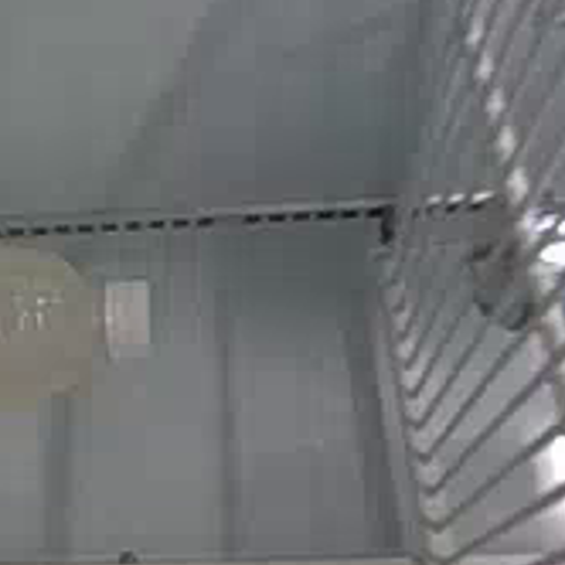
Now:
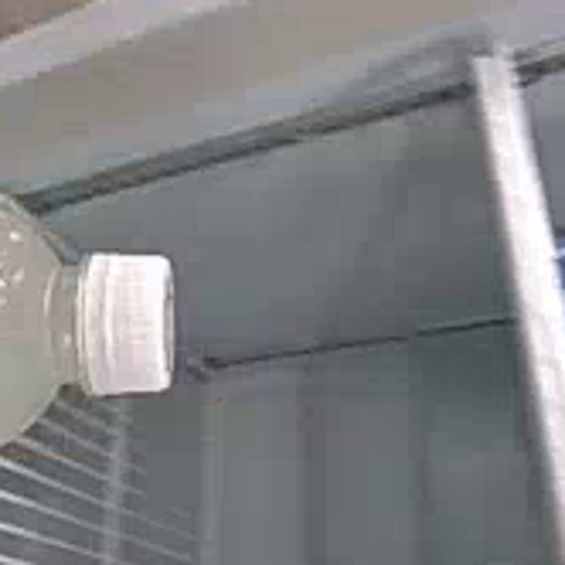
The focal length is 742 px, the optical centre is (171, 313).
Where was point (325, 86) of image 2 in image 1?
out of view
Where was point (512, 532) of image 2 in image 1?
[340, 499]
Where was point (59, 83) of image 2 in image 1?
out of view
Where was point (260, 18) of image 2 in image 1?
out of view
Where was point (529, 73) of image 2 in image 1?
out of view
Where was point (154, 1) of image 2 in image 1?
out of view
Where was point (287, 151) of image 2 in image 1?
out of view
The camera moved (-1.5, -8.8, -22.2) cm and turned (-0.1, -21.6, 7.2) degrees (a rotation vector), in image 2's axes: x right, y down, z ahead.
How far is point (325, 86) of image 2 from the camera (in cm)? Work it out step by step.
Match in image 1: out of view, so can't triangulate
Depth ≈ 36.9 cm
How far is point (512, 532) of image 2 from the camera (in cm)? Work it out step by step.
Match in image 1: (340, 499)
Lens distortion: small
Without the rotation = (340, 499) rotated by (0.1, 21.6, -7.2) degrees = (707, 486)
Parallax in x = 707 − 512 = 195 px
Pixels from centre = 707 − 171 = 536 px
Depth = (focal length × move right − pixels from centre × move ahead) ÷ parallax = (742 × (-1.5) − 536 × (-22.2)) ÷ 195 = (-1113 − (-11899.2)) ÷ 195 = 10786.2 ÷ 195 = 55.3 cm
